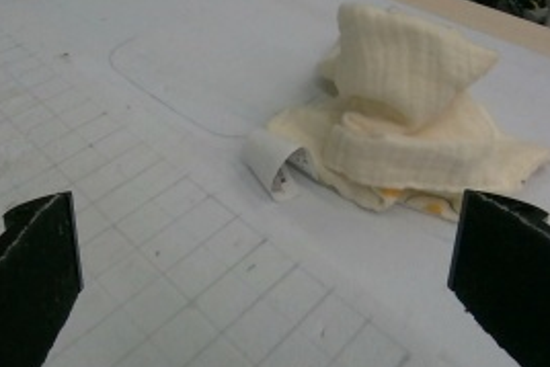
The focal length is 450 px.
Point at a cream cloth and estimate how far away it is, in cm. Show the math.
Pixel: (407, 144)
Edge pixels: (370, 207), (471, 43)
Span in pixels = √((471 − 370)² + (207 − 43)²) = 193 px
Real span ≈ 8.5 cm
Distance = focal length × real span ÷ span in pixels = 450 × 8.5 ÷ 193 = 19.8 cm
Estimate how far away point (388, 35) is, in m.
0.20
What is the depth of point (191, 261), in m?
0.21
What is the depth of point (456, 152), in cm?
20.1
